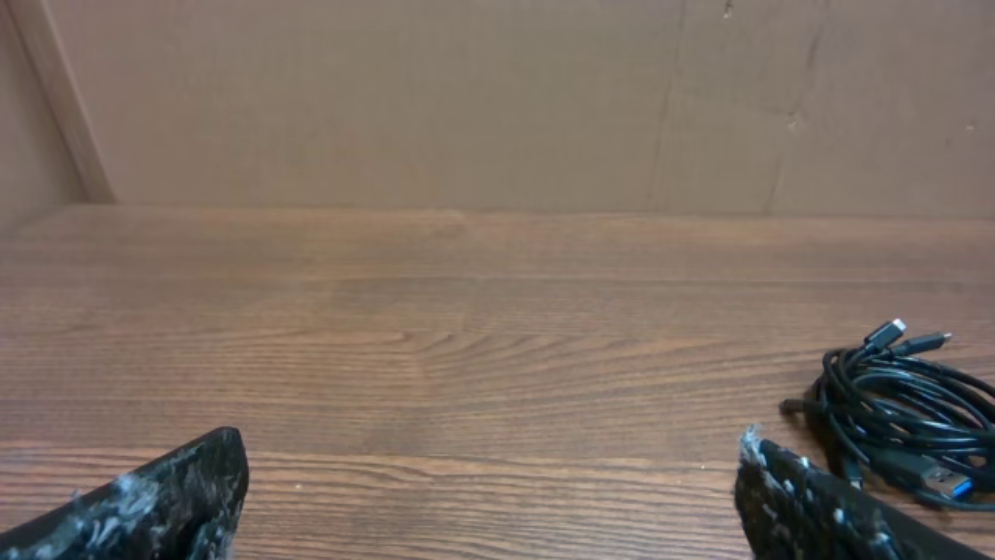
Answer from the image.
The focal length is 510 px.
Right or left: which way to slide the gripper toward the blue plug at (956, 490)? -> Right
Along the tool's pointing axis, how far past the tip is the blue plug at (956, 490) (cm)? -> ~12.2 cm
